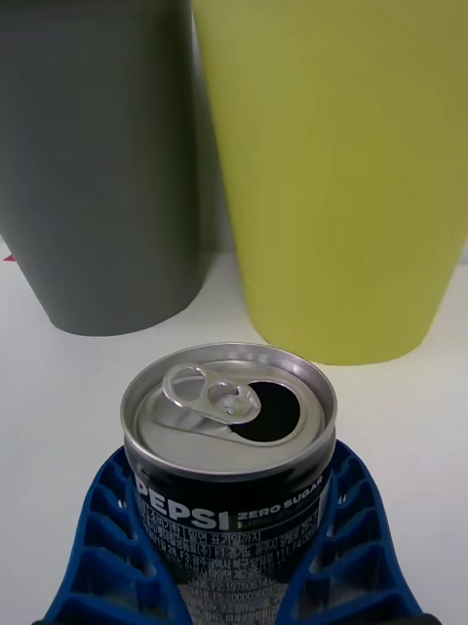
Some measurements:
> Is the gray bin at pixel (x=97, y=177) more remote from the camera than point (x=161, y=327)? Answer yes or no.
no
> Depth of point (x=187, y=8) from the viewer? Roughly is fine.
24 cm
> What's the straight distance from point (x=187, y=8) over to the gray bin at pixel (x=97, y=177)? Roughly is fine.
12 cm
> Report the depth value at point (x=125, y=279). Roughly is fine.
30 cm
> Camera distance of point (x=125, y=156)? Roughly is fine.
25 cm
